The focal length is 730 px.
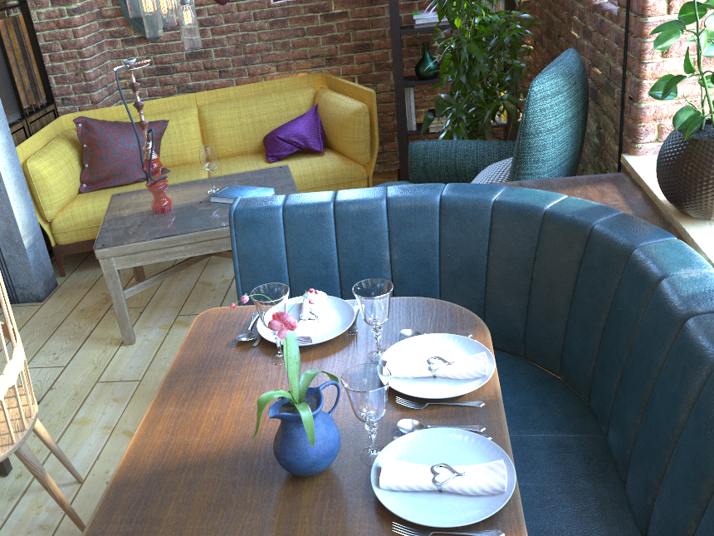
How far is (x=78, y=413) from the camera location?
2865 mm

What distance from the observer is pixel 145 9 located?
300 cm

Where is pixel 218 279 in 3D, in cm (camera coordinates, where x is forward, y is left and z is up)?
(385, 74, -6)

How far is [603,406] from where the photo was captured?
1.94m

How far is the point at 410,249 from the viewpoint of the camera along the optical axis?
2.37 metres

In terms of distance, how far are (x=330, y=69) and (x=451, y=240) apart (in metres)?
2.68

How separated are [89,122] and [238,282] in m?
2.21

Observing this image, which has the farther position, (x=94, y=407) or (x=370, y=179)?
(x=370, y=179)

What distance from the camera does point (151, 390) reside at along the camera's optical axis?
2962 millimetres

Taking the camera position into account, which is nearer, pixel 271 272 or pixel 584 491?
pixel 584 491

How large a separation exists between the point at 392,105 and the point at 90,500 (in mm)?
3198

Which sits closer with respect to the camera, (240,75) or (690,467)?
(690,467)

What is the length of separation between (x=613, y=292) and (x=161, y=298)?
2443mm

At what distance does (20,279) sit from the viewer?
3770 mm

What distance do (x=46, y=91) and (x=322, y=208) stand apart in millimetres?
2950

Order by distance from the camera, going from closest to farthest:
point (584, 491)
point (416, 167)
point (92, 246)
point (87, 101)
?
point (584, 491) < point (416, 167) < point (92, 246) < point (87, 101)

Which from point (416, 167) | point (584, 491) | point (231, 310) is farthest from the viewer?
point (416, 167)

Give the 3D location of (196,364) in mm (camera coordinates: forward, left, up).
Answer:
(1869, 415, -249)

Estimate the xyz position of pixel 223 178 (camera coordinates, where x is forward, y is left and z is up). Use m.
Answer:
(3.76, 0.69, 0.47)

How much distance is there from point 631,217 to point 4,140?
2.98 m

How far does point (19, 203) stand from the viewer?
12.0 feet

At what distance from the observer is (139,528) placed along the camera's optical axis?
1364 millimetres

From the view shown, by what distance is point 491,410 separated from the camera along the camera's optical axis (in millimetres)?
1589
